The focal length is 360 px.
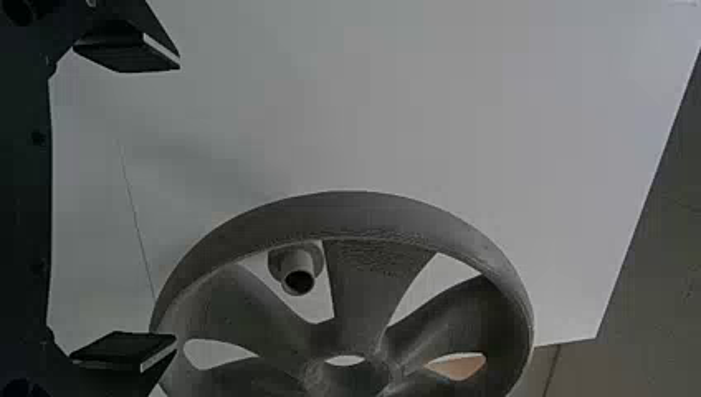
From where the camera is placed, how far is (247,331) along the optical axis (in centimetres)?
27.9

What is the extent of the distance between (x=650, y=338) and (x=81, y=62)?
2307 millimetres

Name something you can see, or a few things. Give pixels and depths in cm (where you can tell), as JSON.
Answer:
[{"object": "short tube", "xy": [296, 268], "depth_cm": 38.5}, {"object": "hub", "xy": [348, 376]}]

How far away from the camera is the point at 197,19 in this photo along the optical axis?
0.372m

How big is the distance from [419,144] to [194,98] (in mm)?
281

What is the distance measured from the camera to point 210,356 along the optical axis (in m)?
0.549

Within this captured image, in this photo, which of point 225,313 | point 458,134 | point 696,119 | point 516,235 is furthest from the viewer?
point 696,119

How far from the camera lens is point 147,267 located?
474 mm

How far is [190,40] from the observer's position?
379 millimetres

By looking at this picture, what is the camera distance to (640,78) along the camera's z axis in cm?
49.9

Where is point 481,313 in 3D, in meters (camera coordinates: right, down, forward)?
(0.103, 0.088, 0.277)

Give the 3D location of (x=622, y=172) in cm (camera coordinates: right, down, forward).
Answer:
(43.2, -4.4, 55.9)

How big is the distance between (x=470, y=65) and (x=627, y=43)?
22.7cm

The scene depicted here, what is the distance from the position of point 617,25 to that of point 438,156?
284 millimetres

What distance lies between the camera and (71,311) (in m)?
0.479

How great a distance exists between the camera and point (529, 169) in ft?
1.716

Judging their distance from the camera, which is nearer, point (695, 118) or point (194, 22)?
point (194, 22)

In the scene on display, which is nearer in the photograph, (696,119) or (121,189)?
(121,189)
